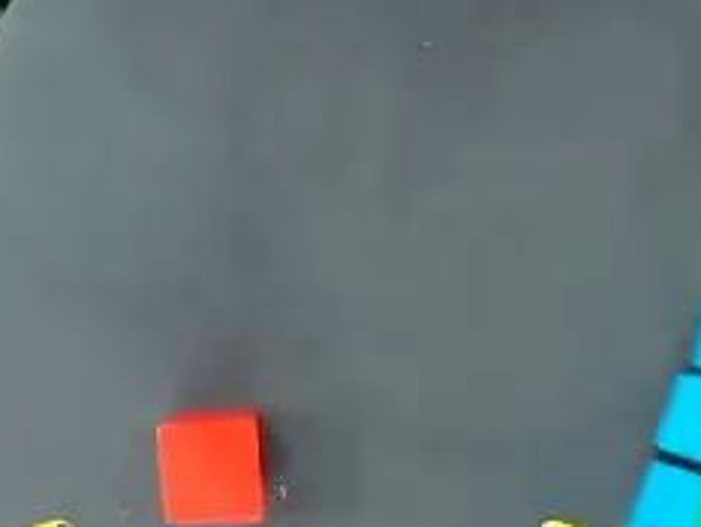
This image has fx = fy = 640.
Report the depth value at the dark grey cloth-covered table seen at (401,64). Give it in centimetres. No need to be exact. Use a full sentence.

Seen from the camera, the dark grey cloth-covered table seen at (401,64) lies at a depth of 22 cm.

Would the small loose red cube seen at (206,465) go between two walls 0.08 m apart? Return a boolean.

true

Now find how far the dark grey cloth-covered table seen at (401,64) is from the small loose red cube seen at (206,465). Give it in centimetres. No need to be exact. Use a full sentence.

A straight line from the small loose red cube seen at (206,465) to the dark grey cloth-covered table seen at (401,64) would be 15 cm long.

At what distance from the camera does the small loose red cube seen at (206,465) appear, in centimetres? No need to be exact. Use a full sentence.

The estimated depth of the small loose red cube seen at (206,465) from the camera is 18 cm.

